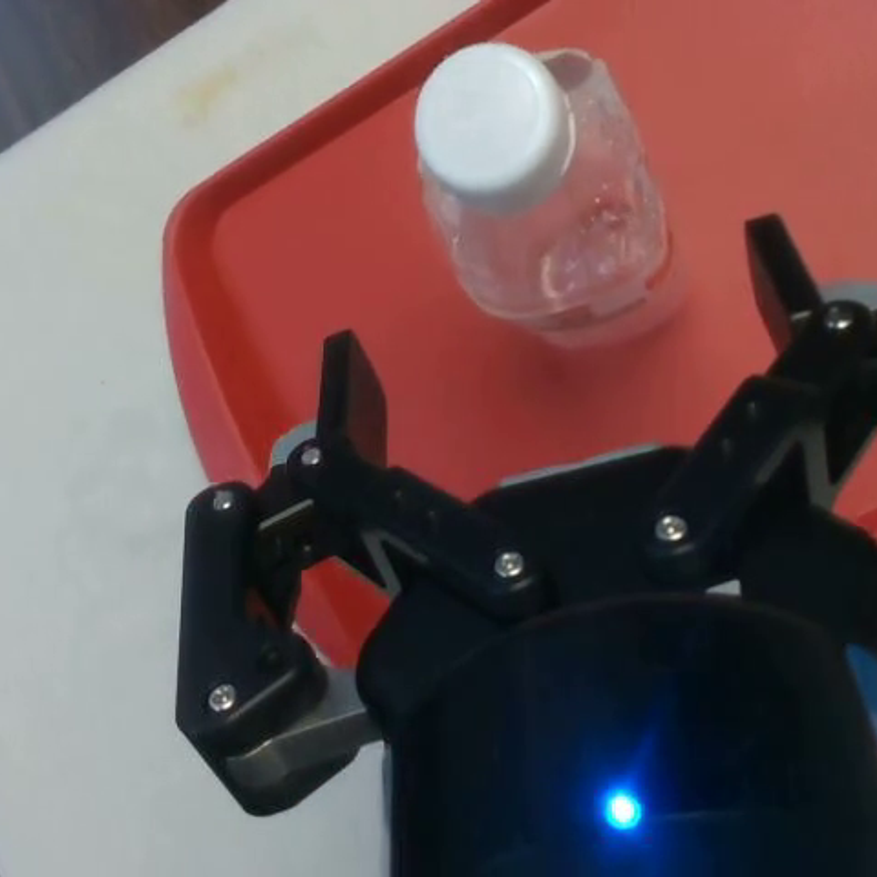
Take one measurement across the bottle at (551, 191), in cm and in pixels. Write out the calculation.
Actual size ≈ 5.5 cm
Endpoints: (438, 231), (643, 159)
Apparent size = √((643 - 438)² + (231 - 159)²) = 217 px
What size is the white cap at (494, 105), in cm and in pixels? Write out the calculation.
Actual size ≈ 3.4 cm
Endpoints: (494, 44), (494, 211)
Apparent size = 211 - 44 = 167 px
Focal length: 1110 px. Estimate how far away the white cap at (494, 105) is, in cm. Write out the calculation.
Depth = focal length · actual size / apparent size = 1110 · 3.4 / 167 = 22.6 cm
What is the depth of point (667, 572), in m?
0.138
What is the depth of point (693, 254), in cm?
44.5
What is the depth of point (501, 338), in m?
0.466
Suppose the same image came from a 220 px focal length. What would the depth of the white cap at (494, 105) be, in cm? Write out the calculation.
Depth = focal length · actual size / apparent size = 220 · 3.4 / 167 = 4.5 cm
